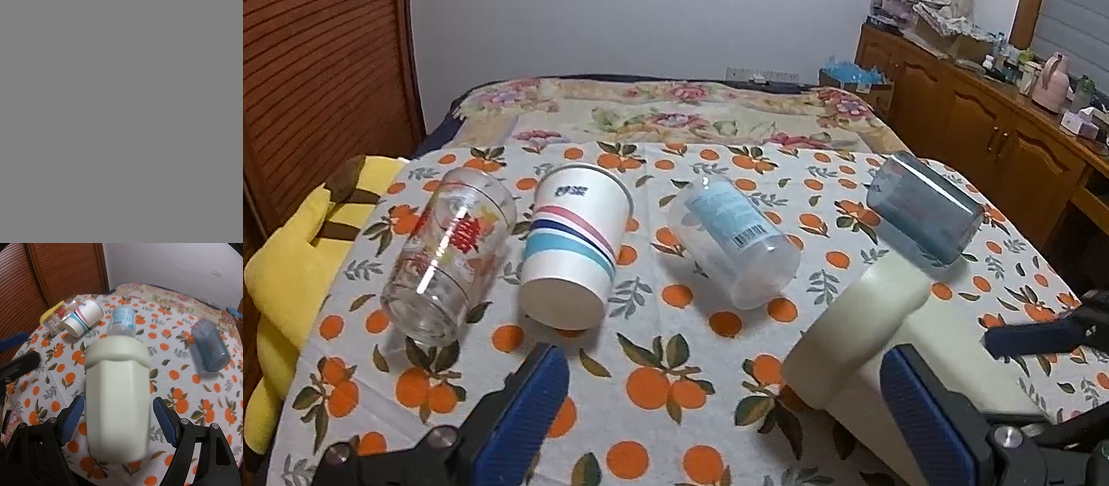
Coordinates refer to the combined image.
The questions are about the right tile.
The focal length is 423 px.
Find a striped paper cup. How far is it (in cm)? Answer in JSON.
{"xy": [575, 249], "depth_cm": 21.7}
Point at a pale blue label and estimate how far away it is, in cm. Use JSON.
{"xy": [737, 240], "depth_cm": 25.1}
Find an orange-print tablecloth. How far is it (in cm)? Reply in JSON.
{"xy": [676, 463], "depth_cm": 18.3}
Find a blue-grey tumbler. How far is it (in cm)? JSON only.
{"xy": [924, 208], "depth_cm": 33.5}
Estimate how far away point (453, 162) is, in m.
0.356
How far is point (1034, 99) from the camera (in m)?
1.318
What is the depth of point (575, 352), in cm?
22.6
